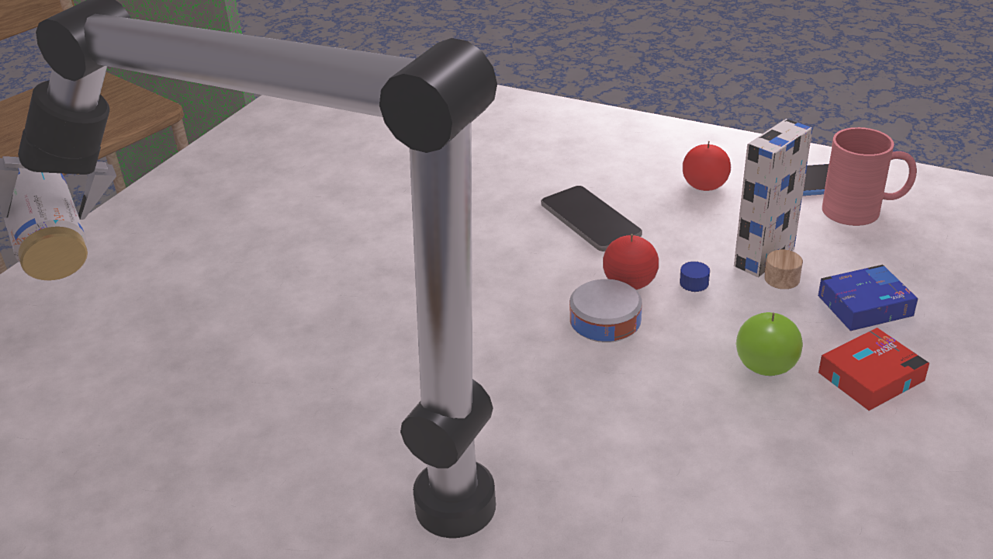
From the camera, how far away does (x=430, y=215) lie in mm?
796

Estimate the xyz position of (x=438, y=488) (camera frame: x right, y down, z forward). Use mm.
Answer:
(-54, 196, 986)

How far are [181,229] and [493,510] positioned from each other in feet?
2.26

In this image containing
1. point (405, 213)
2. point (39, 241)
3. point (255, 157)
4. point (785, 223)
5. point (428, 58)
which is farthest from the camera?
point (255, 157)

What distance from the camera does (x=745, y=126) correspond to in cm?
327.6

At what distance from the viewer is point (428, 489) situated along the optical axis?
3.303 ft

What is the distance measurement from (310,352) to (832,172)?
2.335 feet

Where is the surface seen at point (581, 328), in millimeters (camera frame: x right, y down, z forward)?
(99, 56, 1224)

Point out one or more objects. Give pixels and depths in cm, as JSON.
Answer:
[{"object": "box", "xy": [771, 194], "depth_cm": 124.6}]

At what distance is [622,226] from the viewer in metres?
1.41

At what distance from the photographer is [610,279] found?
128.8 cm

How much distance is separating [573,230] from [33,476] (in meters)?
0.72

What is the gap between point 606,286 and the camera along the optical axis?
125.4cm

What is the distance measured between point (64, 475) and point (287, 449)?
0.23 metres

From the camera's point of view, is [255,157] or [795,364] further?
[255,157]

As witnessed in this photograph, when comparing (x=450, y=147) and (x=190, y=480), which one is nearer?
(x=450, y=147)

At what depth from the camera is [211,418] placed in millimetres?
1150

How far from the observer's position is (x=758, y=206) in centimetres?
126.1
